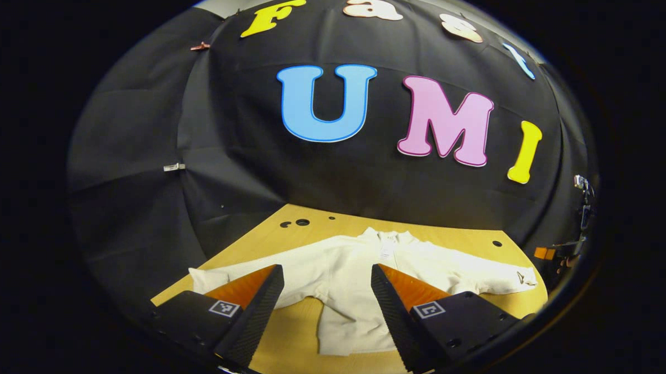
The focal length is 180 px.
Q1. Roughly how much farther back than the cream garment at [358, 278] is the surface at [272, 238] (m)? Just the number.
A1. 0.169

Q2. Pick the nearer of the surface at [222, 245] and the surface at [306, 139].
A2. surface at [306, 139]

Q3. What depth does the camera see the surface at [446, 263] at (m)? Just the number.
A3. 0.402

